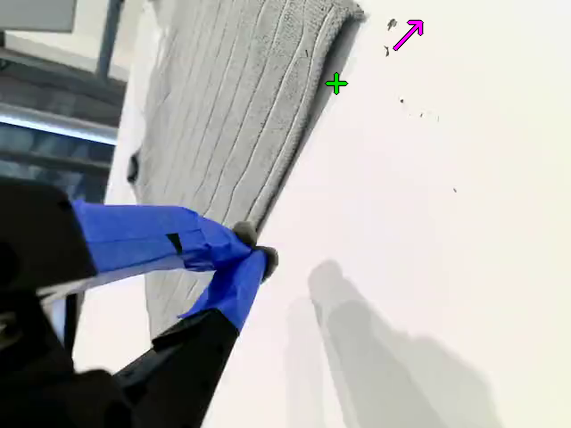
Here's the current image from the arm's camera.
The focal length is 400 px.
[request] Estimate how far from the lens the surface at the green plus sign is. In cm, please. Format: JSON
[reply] {"estimate_cm": 16.0}
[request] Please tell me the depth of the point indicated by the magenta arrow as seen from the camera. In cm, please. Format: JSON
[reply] {"estimate_cm": 12.6}
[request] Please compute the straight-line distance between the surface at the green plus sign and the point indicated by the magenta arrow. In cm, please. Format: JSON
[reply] {"estimate_cm": 4.1}
